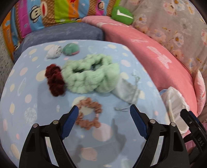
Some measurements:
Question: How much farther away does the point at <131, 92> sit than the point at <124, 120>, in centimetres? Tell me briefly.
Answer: I'd say 4.8 cm.

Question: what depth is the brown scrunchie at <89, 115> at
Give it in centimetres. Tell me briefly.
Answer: About 17.9 cm from the camera.

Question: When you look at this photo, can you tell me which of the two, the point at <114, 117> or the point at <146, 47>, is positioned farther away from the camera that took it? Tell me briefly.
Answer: It's the point at <146, 47>.

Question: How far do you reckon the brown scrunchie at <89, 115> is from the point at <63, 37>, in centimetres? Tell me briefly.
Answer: I'd say 52.7 cm.

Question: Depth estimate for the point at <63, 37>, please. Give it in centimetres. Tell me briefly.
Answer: That's 42.9 cm.

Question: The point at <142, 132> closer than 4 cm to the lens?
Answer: No.

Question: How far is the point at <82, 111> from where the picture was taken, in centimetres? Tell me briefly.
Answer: I'd say 18.0 cm.

